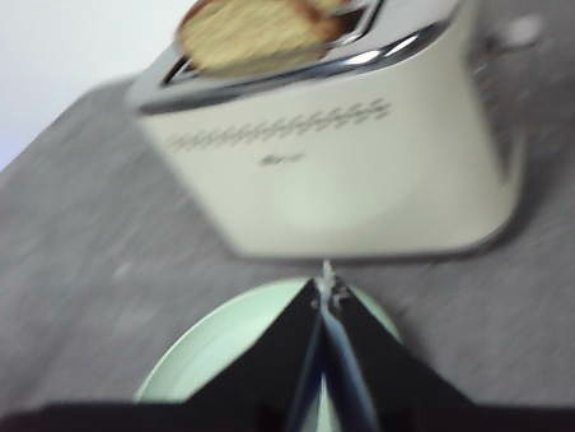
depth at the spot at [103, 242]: 25.5 inches
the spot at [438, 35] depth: 11.8 inches
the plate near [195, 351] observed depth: 17.0 inches
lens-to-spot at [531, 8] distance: 24.3 inches
